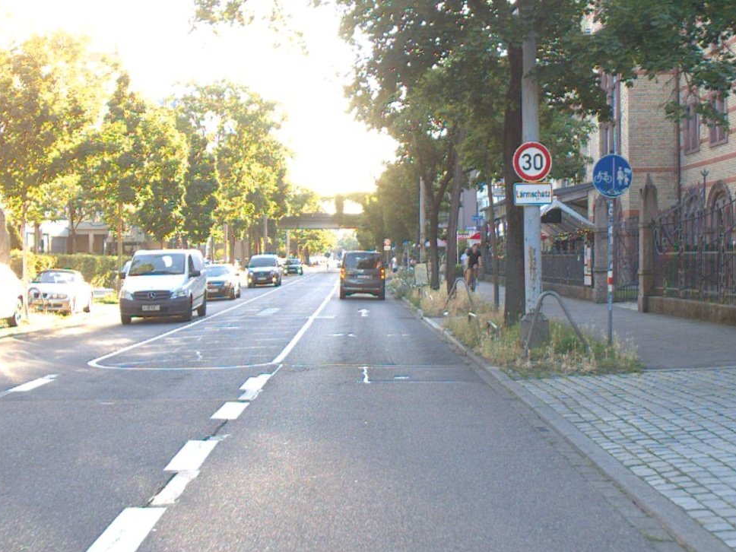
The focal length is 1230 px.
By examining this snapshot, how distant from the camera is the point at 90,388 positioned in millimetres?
14832

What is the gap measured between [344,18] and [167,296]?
11477 millimetres

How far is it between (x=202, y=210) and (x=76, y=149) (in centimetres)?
3600

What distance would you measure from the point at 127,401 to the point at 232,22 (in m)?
10.4

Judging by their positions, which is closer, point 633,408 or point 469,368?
point 633,408

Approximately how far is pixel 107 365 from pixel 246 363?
2.10 metres

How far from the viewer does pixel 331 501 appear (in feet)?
25.5

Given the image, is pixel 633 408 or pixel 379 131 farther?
pixel 379 131

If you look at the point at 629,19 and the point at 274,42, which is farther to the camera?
the point at 274,42

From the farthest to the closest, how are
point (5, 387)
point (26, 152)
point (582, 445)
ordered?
point (26, 152) > point (5, 387) > point (582, 445)

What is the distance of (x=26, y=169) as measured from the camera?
33536mm

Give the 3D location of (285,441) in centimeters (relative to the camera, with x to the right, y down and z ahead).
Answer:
(-70, 133, 1039)

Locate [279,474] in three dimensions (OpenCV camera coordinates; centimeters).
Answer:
(-63, 133, 871)

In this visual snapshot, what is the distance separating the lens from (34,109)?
32.3 m

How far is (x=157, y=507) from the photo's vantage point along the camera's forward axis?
7.56m

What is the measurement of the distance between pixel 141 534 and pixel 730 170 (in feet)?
125

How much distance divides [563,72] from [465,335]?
5171 millimetres

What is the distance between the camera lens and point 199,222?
69.9m

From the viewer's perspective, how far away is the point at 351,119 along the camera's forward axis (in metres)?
47.9

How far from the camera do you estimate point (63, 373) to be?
667 inches

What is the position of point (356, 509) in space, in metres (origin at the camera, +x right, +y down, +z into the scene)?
(-0.07, 1.35, 7.51)

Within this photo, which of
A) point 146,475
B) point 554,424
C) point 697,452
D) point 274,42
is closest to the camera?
point 146,475

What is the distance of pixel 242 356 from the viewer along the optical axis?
1940 centimetres
